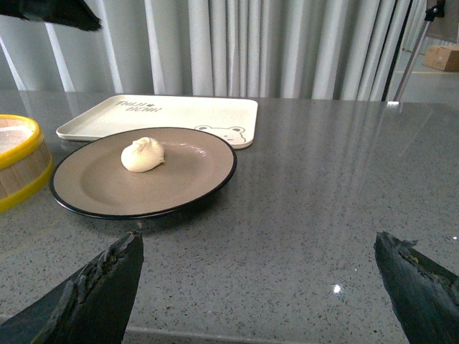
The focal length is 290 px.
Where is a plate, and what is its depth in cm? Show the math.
Position in the image: (91, 183)
Opposite edges: (50, 181), (236, 164)
Apparent span = √((236 - 50)² + (181 - 164)²) = 187 px
Actual span ≈ 21.4 cm
Depth = focal length · actual span / apparent span = 290 · 21.4 / 187 = 33.2 cm
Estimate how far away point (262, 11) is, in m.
0.670
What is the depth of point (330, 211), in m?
0.354
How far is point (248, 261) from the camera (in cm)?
28.3
